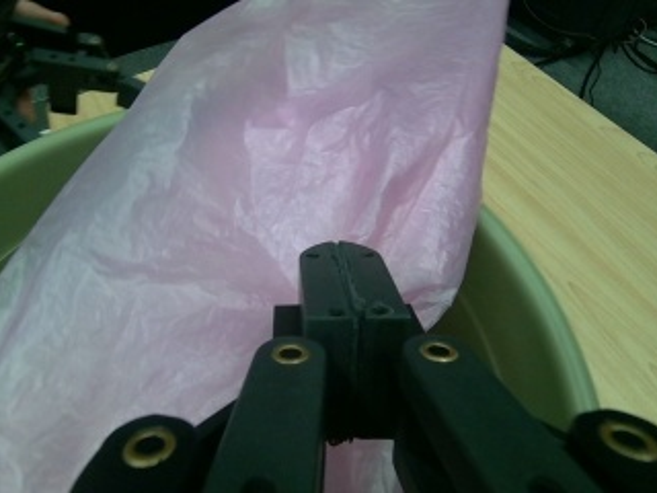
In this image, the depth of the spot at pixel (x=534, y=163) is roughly 43.3 centimetres.
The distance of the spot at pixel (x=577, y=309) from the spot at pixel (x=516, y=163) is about 15.0 centimetres.
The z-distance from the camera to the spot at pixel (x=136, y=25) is 129.3 centimetres.
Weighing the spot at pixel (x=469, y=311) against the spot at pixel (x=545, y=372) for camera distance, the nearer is the spot at pixel (x=545, y=372).
